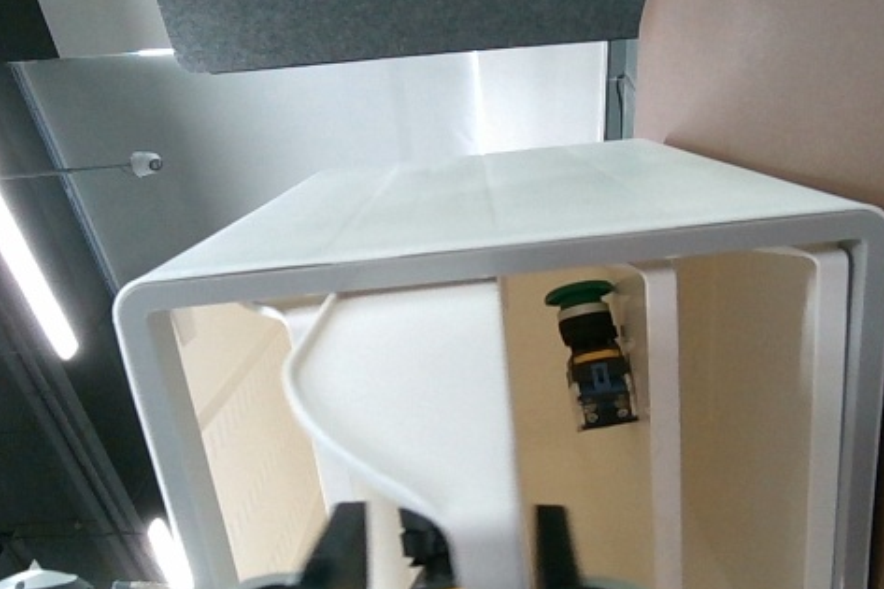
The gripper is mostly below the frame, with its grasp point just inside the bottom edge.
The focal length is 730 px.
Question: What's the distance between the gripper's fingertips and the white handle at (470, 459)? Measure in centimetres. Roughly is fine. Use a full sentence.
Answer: The gap from the gripper tips to the white handle at (470, 459) is around 3 centimetres.

